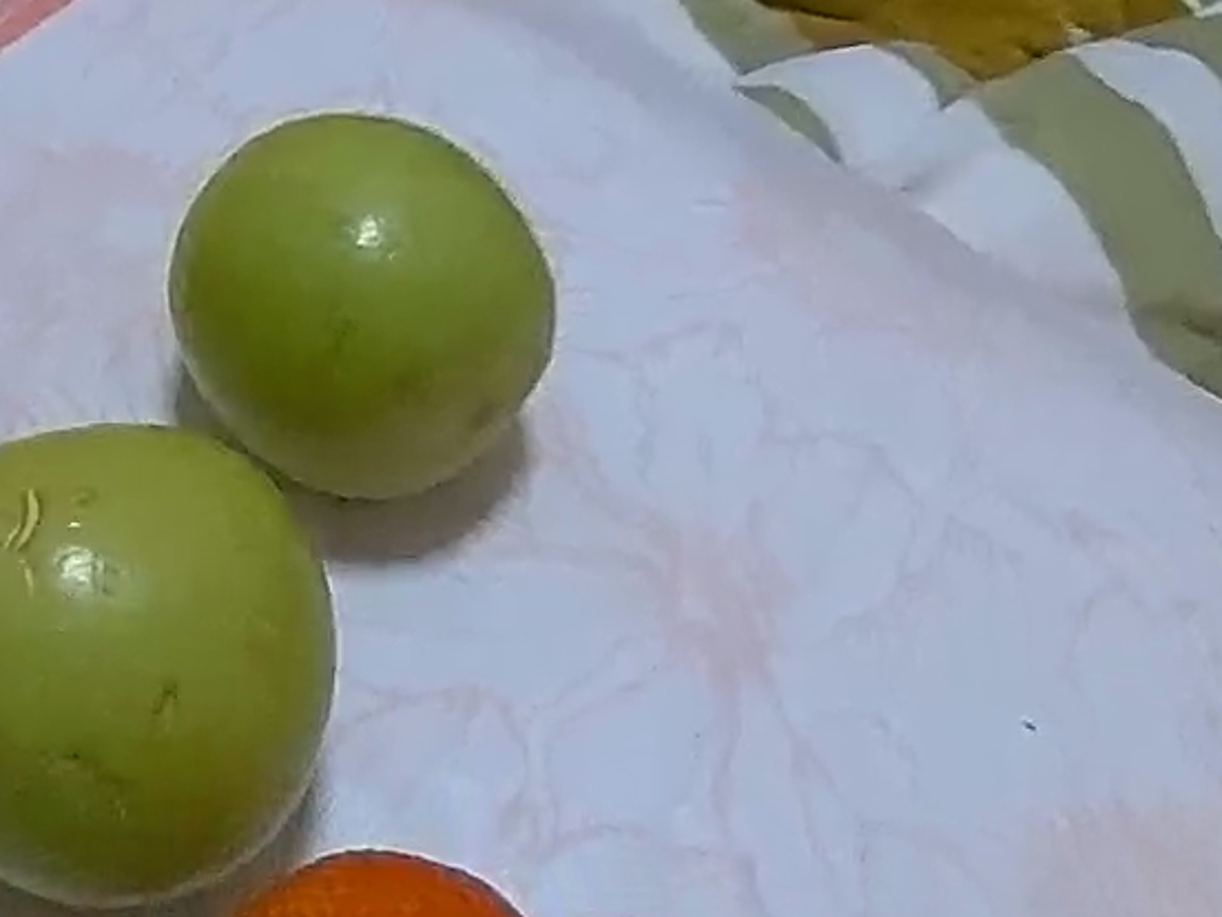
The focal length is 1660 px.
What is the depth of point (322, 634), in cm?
18.9
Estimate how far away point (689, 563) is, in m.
0.250
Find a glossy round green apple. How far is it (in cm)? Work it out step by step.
Position in the image: (102, 619)
Opposite edges: (101, 426), (101, 907)
Span in the image = 907 - 426 = 481 px
Actual span ≈ 5.4 cm
Depth = focal length · actual span / span in the image = 1660 · 5.4 / 481 = 18.6 cm
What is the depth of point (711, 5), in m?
0.651
